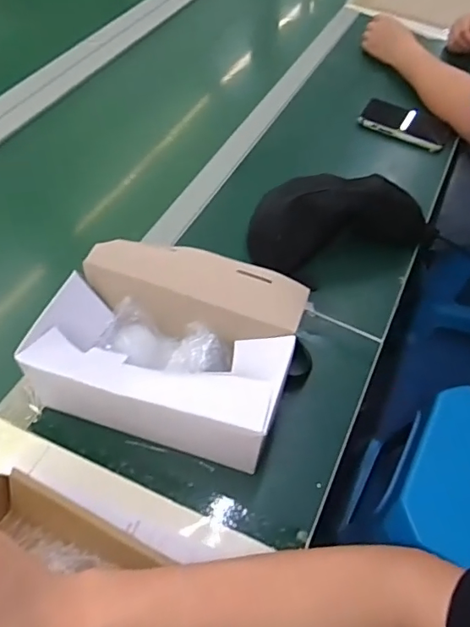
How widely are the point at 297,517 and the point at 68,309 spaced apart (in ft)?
0.98

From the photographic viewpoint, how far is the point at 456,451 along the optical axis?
0.78 meters

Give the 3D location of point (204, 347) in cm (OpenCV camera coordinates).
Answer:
(-2.8, 3.3, 50.8)

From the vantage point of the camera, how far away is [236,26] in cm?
147.7

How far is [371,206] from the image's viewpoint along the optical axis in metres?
0.60

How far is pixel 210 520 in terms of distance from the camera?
482 mm

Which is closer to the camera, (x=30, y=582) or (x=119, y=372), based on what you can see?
(x=30, y=582)

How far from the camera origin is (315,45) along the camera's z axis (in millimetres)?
995

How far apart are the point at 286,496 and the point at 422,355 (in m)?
1.06

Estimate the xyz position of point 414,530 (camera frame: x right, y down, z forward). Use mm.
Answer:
(263, 312, 729)

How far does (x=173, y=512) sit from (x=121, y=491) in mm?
55

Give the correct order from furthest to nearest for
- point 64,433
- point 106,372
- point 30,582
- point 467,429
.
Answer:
1. point 467,429
2. point 64,433
3. point 106,372
4. point 30,582

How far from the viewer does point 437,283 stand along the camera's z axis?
4.467ft

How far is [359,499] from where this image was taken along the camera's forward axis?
103.1cm

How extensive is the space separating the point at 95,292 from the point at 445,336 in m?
1.17

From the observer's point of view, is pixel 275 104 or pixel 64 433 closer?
pixel 64 433

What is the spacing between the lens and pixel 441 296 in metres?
1.37

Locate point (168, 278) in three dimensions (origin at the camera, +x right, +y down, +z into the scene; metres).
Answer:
(-0.068, -0.039, 0.527)

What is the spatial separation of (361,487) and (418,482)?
0.31 meters

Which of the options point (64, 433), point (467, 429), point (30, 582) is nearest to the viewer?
point (30, 582)

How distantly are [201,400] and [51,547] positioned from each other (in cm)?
17.7

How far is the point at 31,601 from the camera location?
12.91 inches

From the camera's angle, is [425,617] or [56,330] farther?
[56,330]
